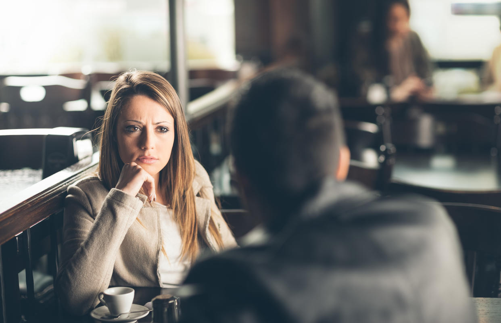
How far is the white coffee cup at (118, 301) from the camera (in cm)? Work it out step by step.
Opposite edges: (98, 297), (134, 297)
Real span ≈ 6.4 cm
Span in the image = 134 - 98 = 36 px
Focal length ≈ 1200 px
Depth = focal length · real span / span in the image = 1200 · 6.4 / 36 = 213.3 cm
